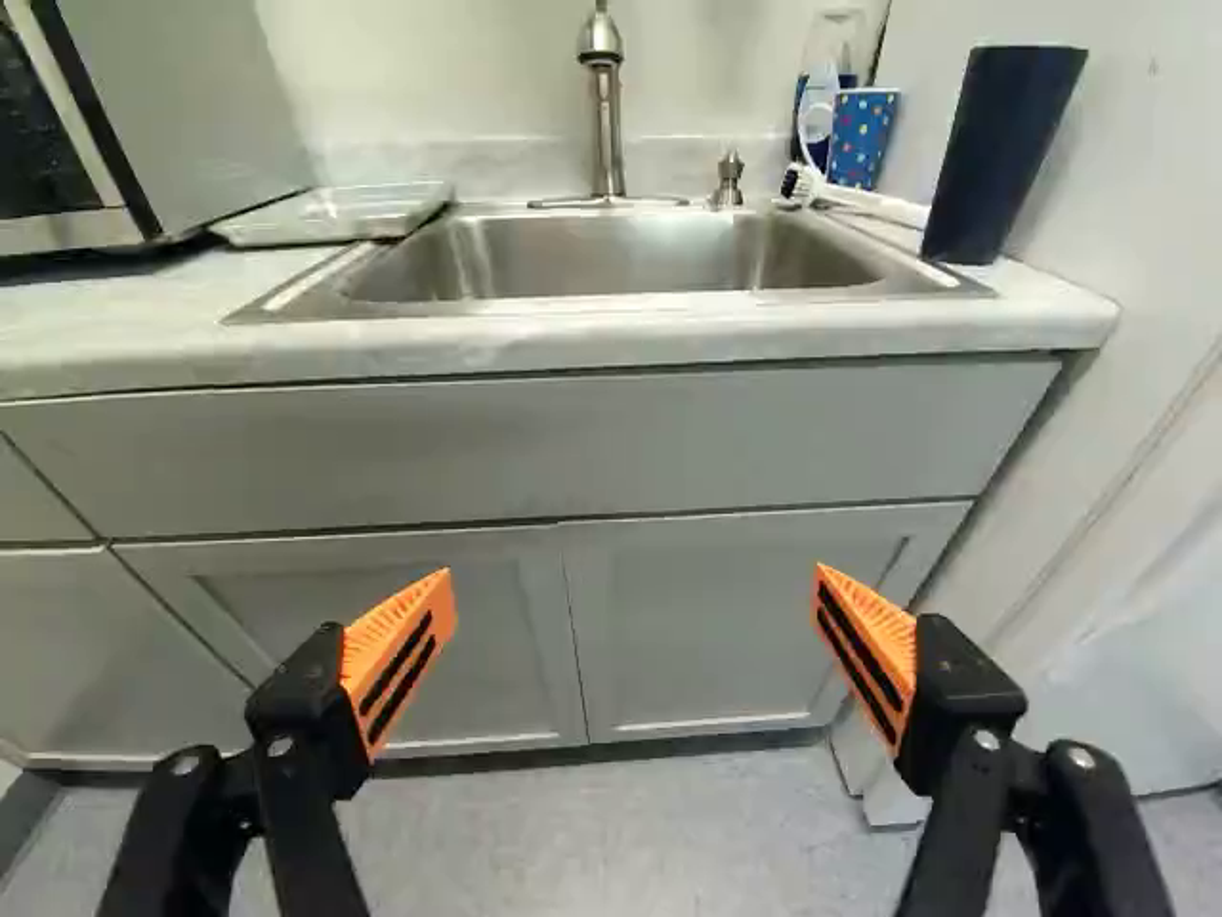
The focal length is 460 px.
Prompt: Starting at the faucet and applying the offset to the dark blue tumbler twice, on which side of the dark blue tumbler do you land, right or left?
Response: right

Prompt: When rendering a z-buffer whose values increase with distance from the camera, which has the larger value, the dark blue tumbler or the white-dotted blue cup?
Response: the white-dotted blue cup

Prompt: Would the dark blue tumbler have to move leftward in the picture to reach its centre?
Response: yes

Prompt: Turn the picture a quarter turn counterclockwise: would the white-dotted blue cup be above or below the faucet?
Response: above

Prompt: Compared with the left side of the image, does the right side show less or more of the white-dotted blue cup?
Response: more

